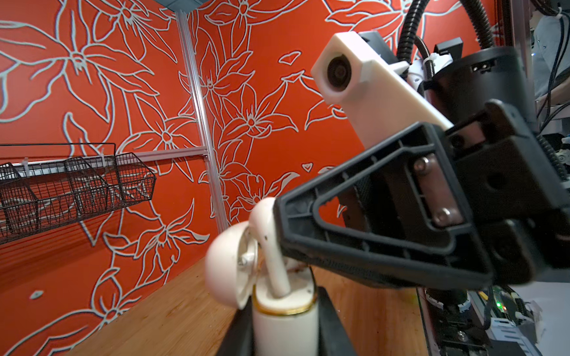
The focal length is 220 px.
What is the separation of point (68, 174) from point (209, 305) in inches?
17.91

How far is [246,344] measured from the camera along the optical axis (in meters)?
0.070

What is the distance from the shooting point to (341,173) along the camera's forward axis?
0.087 meters

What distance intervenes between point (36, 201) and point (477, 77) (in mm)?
606

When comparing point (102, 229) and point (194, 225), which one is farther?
point (194, 225)

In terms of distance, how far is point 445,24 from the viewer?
59.7 centimetres

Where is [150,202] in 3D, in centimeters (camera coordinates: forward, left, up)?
(73.7, 44.8, -7.7)

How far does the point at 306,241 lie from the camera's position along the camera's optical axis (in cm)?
7.2

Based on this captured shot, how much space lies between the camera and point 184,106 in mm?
897

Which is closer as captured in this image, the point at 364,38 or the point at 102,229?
the point at 364,38

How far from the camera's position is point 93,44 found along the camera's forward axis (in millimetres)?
617

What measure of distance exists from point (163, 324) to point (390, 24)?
966mm

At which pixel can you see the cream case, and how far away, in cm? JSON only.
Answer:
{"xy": [283, 327], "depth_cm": 6.4}

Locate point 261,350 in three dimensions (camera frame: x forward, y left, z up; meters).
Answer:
(0.068, 0.007, -0.049)

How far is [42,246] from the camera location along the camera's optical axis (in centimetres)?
50.3

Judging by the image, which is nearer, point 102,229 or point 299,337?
point 299,337

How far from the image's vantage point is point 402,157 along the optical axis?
0.096m

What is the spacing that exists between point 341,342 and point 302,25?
861 mm
